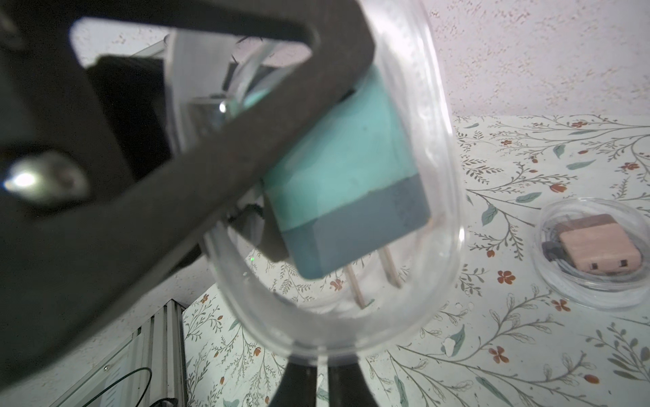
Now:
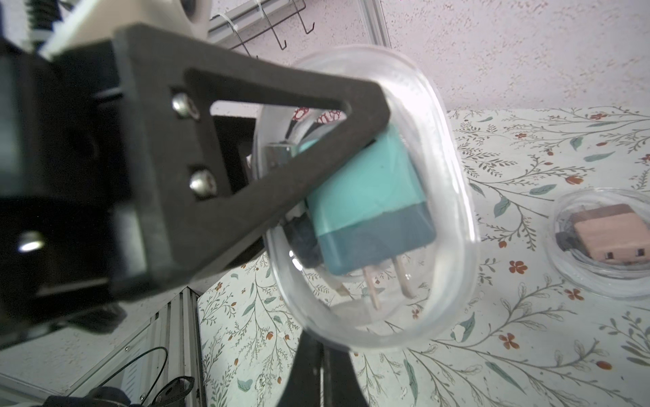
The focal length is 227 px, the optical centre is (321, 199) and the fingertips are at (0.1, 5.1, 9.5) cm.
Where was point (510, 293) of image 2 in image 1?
[499, 304]
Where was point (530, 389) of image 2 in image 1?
[520, 405]
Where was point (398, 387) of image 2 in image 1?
[389, 405]
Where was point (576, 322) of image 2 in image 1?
[564, 334]
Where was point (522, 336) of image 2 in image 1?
[511, 349]
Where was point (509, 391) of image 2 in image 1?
out of view
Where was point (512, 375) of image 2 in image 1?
[502, 390]
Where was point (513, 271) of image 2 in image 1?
[501, 281]
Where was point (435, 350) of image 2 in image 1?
[426, 365]
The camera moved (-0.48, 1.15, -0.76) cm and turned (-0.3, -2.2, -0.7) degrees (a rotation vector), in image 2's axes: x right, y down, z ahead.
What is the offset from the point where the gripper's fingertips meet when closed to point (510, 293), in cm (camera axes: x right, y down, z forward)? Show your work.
Match in image 1: (499, 304)
Lens distortion: small, but non-square pixels can throw off triangulation
Depth by eye ≈ 24.0 cm
Right of the camera ≈ 20.0 cm
Down from the camera ≈ 9.3 cm
Offset = (right, down, depth) − fingertips = (20.0, 9.3, 24.0) − (0.1, 5.1, 9.5) = (19.9, 4.2, 14.5) cm
Would the fingertips close on that exact spot? no
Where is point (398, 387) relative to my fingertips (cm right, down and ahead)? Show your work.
Match in image 1: (389, 405)
Lens distortion: small
Corrected for the turn = (389, 405) rotated by (0.3, 2.2, 0.7) degrees = (396, 406)
Shift in y = 406 − 387 = 19 px
Pixels from centre = 406 − 199 = 207 px
Depth = (focal length × move down − pixels from centre × move ahead) / shift = (227 × 1.15 − 207 × (-0.76)) / 19 = (261.05 − (-157.32)) / 19 = 418.37 / 19 = 22.0 cm
Right of the camera ≈ 7.5 cm
Down from the camera ≈ 16.9 cm
Offset = (right, down, depth) − fingertips = (7.5, 16.9, 22.0) − (0.1, 5.1, 9.5) = (7.4, 11.8, 12.5) cm
Would the fingertips close on that exact spot? no
